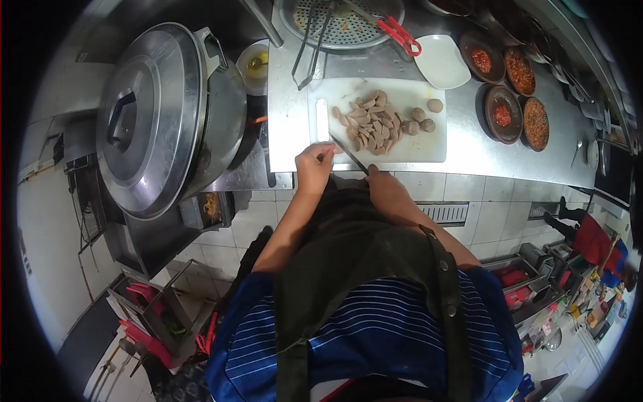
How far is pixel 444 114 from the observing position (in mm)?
411

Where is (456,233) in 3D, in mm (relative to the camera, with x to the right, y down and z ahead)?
(1030, 251, 1479)

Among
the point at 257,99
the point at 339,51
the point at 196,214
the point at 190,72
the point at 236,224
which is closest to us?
the point at 190,72

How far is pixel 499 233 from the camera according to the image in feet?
5.04

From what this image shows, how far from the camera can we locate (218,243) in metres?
1.69

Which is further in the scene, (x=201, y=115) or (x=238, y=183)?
(x=238, y=183)

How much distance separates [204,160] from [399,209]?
1.320 feet

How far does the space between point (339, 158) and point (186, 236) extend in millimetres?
1085

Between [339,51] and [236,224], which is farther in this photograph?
[236,224]

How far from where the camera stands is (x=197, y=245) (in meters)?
1.73

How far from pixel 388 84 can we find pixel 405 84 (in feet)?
0.14

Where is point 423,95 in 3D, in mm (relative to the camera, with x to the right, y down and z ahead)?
(209, -248, 394)

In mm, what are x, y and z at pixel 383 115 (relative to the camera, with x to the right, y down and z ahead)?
(107, -188, 404)

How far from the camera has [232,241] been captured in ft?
5.44

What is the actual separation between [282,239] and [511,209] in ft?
6.92

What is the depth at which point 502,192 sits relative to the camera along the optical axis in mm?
1362

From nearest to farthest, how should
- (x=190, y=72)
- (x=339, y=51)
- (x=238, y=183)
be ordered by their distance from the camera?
(x=190, y=72), (x=339, y=51), (x=238, y=183)

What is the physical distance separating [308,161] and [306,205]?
0.08 m

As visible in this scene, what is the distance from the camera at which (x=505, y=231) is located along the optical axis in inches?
59.76

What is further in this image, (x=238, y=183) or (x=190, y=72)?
(x=238, y=183)

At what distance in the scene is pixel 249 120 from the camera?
666 millimetres

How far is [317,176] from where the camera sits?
0.39 meters

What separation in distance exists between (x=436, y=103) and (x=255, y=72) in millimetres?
619
